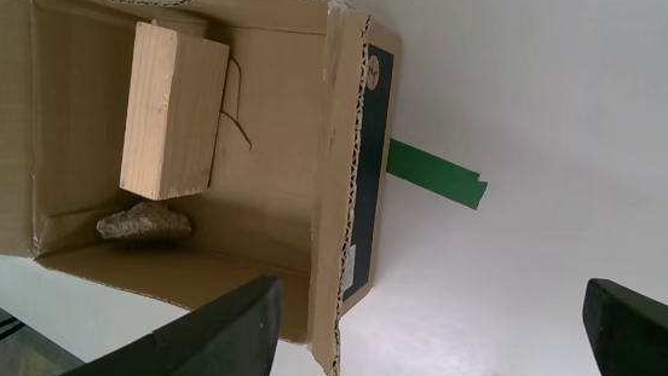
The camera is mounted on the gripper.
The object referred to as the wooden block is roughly 0.119 meters long.
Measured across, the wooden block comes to 0.064 meters.
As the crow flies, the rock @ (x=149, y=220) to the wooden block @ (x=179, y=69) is 0.125 meters.
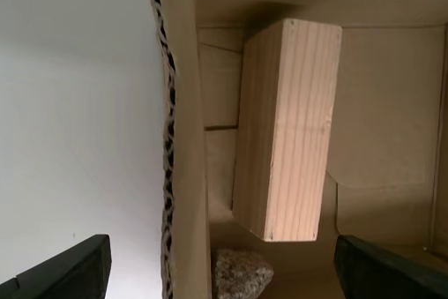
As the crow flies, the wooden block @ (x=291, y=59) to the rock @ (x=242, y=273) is 0.134 meters.
